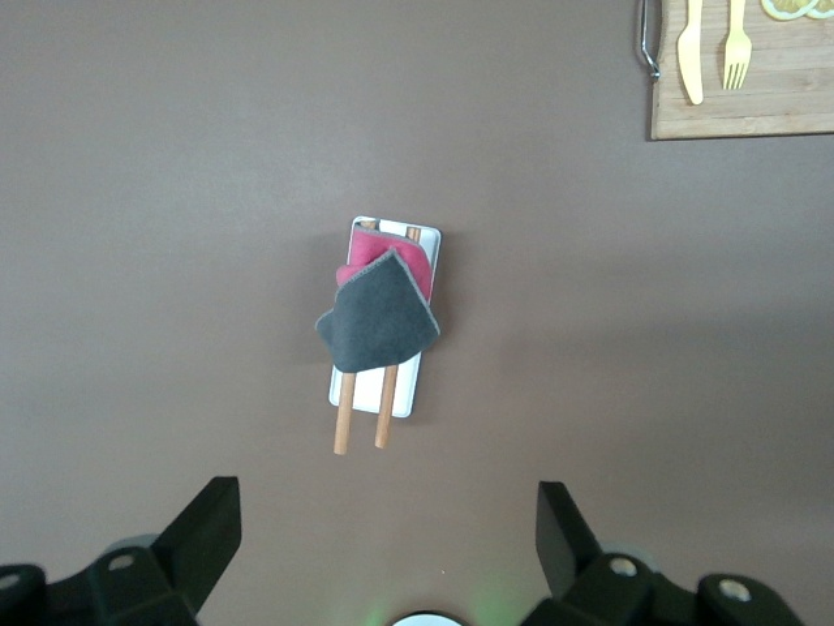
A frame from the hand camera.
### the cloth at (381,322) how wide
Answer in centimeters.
About 10.8 centimeters.

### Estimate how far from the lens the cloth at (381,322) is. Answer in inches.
Roughly 19.5 inches from the viewpoint.

